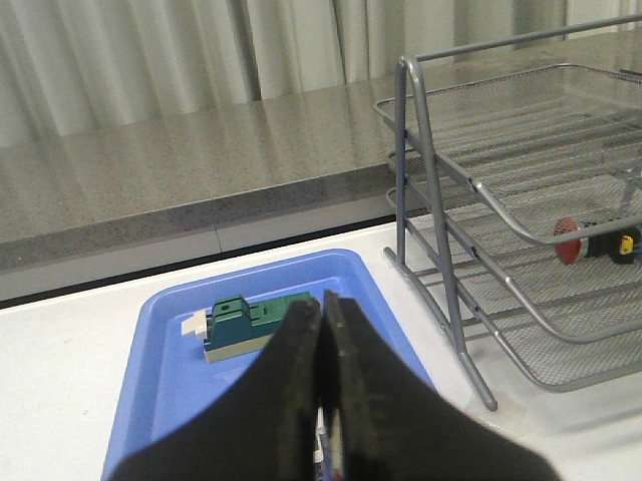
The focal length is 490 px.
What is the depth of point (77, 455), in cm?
43.3
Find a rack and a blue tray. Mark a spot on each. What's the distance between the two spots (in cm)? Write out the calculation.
Rack: at (514, 154), depth ≈ 49.9 cm
Blue tray: at (171, 383), depth ≈ 49.2 cm
Difference across the image ≈ 41.3 cm
Depth difference = 49.9 - 49.2 = 0.7 cm
Distance = √(difference across the image² + depth difference²) = √(41.3² + 0.7²) = 41.3 cm
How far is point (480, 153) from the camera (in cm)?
50.3
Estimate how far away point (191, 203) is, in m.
0.67
